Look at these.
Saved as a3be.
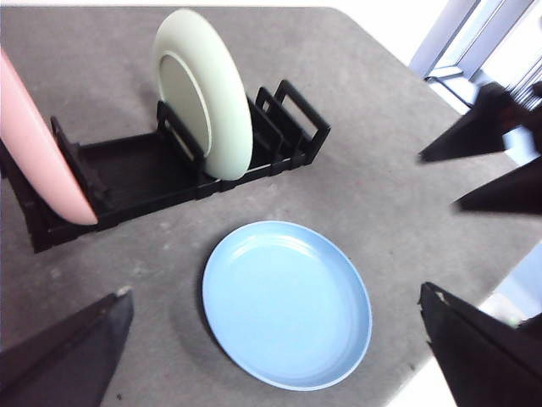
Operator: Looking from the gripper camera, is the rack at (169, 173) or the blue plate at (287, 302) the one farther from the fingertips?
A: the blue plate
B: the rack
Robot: B
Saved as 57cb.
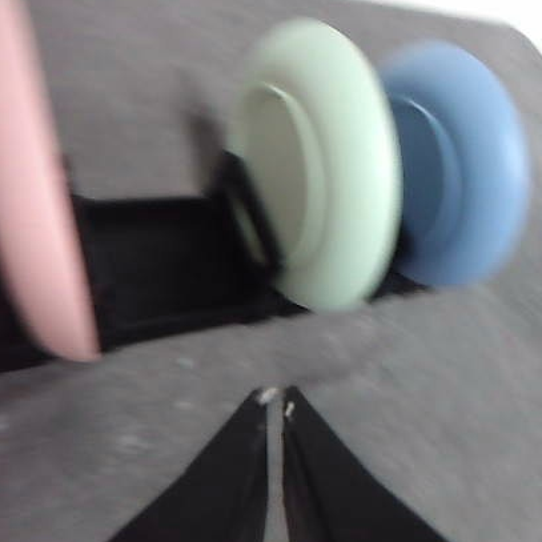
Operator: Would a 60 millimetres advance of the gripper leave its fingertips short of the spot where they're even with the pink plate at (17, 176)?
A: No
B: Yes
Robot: B
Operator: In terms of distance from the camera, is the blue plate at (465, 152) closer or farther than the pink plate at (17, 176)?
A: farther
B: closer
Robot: A
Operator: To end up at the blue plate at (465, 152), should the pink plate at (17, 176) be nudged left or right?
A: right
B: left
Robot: A
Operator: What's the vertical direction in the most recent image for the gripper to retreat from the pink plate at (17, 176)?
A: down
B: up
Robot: A
